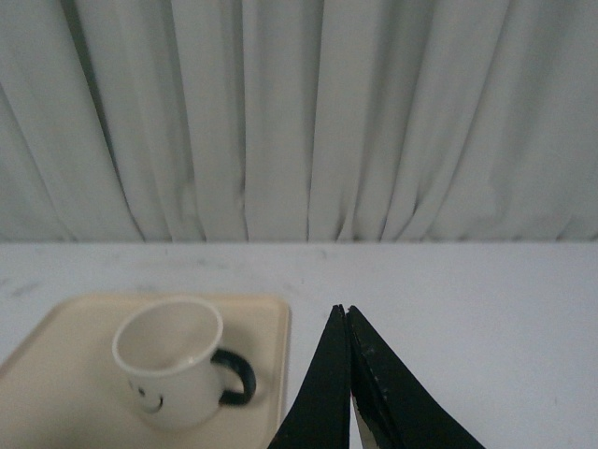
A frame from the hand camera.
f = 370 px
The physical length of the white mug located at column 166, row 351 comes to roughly 12.0 centimetres.
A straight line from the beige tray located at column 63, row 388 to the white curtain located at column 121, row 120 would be 34.4 centimetres long.
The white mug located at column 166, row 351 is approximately 7.9 centimetres in width.
